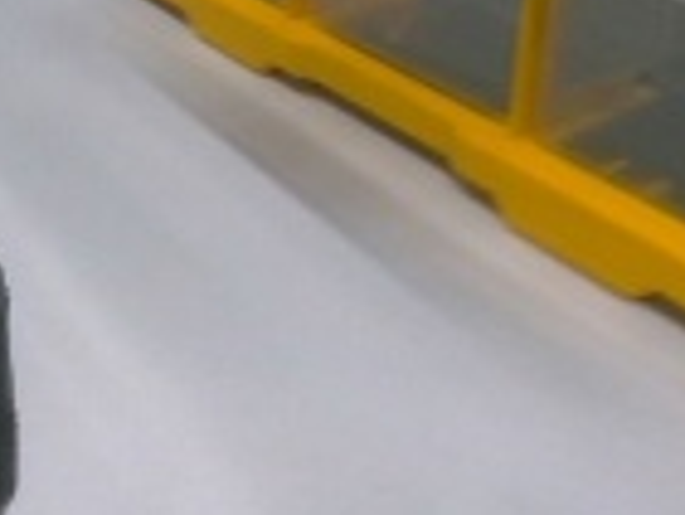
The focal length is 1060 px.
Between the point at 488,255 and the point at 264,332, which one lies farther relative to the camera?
the point at 488,255

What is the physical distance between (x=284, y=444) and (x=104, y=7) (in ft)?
0.979

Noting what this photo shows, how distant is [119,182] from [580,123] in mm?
155

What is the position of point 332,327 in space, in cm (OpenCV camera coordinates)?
(-0.3, 2.0, 29.9)

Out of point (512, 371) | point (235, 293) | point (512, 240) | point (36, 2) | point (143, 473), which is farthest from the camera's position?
point (36, 2)

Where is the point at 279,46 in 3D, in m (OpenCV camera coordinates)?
(-0.025, -0.082, 0.413)

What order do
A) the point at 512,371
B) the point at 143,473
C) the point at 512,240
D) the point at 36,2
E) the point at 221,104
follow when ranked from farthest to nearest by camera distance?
the point at 36,2 → the point at 221,104 → the point at 512,240 → the point at 512,371 → the point at 143,473

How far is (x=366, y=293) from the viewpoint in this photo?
0.312 m

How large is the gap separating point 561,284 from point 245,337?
0.096m

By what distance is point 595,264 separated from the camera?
31.4cm

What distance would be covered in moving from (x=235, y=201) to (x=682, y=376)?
15.3 cm

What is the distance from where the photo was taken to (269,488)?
0.822 ft

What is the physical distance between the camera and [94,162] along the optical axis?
375 millimetres

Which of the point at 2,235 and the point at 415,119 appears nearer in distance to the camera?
the point at 2,235

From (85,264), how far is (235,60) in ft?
0.491

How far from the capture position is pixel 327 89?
41.9 centimetres

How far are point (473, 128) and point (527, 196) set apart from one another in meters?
0.033

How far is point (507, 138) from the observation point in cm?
33.7

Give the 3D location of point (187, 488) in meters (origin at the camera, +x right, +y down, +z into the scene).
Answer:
(-0.037, 0.055, 0.250)

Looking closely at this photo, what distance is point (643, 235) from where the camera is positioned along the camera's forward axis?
0.969ft

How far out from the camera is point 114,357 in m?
0.289

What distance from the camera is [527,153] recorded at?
0.330 meters

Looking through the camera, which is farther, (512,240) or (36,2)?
(36,2)
